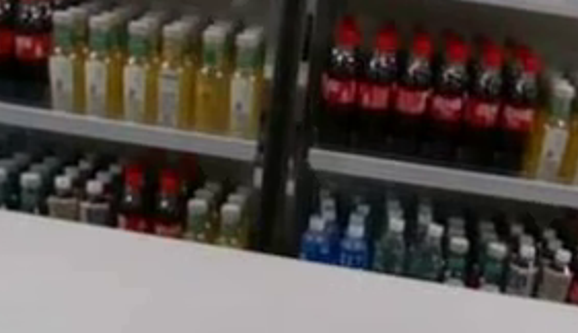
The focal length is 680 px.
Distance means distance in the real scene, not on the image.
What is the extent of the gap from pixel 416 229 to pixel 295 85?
40.2 centimetres

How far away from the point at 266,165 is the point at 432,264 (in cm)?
40.6

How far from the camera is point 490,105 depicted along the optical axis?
1.33 metres

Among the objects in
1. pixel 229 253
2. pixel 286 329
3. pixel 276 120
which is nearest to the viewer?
pixel 286 329

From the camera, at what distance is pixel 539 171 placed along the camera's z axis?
53.01 inches

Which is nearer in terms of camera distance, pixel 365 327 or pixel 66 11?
pixel 365 327

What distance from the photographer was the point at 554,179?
4.440 feet

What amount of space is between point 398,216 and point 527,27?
542 mm

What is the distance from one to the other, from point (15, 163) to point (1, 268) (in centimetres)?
104.8

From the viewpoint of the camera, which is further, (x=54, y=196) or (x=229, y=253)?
(x=54, y=196)

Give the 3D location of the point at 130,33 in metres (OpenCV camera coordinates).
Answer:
(-0.307, -0.254, 1.404)

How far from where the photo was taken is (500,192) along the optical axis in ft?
4.39

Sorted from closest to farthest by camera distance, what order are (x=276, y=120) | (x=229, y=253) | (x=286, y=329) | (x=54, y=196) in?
(x=286, y=329), (x=229, y=253), (x=276, y=120), (x=54, y=196)

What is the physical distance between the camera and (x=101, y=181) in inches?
59.83

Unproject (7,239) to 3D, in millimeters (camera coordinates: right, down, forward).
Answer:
(-258, 69, 642)

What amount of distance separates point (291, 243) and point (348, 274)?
748 mm

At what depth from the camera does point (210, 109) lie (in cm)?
141.7

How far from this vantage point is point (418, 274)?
1410 mm

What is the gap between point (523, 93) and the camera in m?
1.33

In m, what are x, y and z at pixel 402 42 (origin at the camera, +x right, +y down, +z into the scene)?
(0.255, -0.273, 1.549)

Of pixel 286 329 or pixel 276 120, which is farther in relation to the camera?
pixel 276 120

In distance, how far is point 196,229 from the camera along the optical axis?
1.46m

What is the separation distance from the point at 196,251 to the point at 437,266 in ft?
2.76
